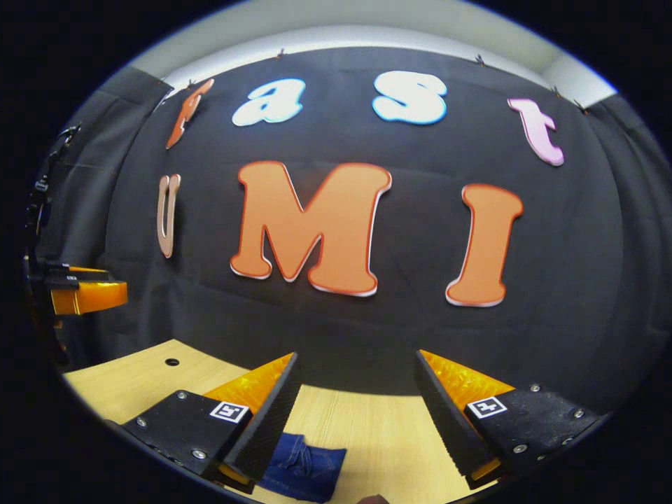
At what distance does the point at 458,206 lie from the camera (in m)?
0.393

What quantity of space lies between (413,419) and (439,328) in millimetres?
289

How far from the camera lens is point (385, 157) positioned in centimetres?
41.1

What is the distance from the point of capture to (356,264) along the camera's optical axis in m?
0.431

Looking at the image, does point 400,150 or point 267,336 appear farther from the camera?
point 267,336

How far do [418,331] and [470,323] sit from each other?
124 millimetres

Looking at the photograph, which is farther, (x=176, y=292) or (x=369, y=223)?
(x=176, y=292)

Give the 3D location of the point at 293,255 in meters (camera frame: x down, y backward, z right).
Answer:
(0.007, -0.449, -0.086)

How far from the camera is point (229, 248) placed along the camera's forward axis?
480 mm

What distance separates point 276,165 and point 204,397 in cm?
48.2

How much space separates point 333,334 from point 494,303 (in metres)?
0.373

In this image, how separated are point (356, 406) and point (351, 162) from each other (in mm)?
659

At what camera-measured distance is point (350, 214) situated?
42.4 cm

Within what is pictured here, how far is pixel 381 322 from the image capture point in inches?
17.40

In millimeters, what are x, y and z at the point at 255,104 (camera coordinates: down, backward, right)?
(-468, -466, -236)

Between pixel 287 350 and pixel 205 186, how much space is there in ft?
1.711

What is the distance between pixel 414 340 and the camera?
437mm

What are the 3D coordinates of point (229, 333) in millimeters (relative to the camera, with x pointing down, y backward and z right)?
(249, -525, -295)

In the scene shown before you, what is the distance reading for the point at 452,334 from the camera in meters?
0.420

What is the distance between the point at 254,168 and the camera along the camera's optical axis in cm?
45.3

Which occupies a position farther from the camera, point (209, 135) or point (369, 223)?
point (209, 135)
